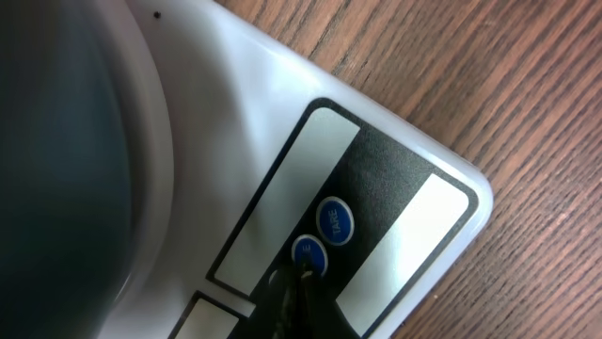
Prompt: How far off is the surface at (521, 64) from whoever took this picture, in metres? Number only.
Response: 0.091

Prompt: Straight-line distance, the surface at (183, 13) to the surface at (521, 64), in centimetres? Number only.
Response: 10.0

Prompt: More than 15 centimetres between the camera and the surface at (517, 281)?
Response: no

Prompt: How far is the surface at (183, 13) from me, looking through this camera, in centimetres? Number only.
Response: 8.4

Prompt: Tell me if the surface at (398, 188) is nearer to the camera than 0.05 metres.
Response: no

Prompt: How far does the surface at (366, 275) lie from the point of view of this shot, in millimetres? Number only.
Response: 94

